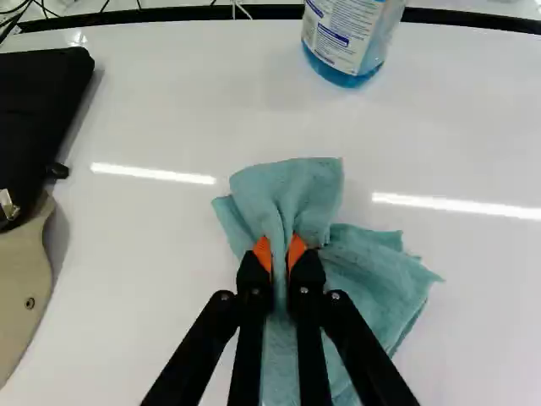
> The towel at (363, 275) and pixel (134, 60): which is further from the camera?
pixel (134, 60)
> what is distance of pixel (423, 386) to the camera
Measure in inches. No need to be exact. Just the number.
7
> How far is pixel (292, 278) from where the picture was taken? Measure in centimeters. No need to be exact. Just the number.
12
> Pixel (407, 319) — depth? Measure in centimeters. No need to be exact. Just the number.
18
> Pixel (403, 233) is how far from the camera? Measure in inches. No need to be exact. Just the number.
8
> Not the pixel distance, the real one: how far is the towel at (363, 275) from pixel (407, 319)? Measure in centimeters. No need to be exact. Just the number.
5
